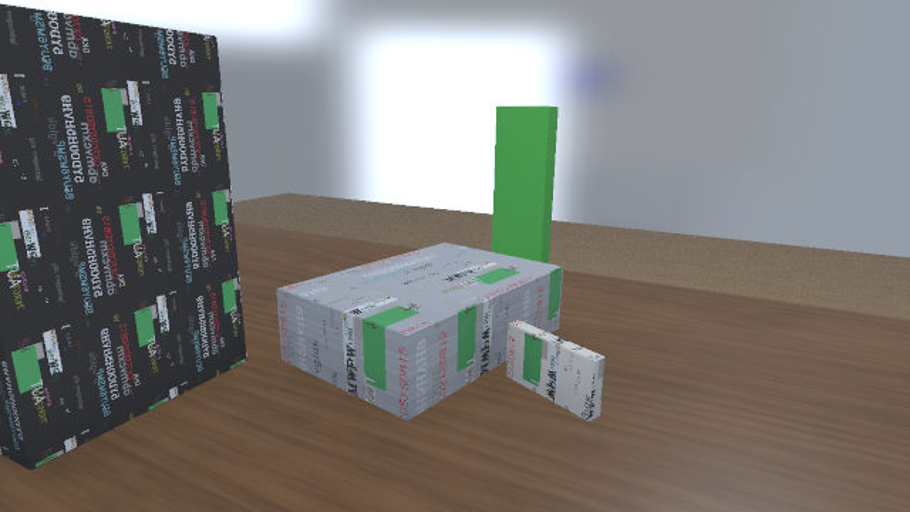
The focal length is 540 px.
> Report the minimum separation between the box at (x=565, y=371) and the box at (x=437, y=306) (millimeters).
12
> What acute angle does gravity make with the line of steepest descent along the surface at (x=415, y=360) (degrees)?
0
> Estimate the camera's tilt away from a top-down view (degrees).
75
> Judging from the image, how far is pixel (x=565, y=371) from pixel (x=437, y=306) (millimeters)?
85
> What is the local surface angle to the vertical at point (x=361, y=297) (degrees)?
90
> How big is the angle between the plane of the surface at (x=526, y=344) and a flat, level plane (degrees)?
90
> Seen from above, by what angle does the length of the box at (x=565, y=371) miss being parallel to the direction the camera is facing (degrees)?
39
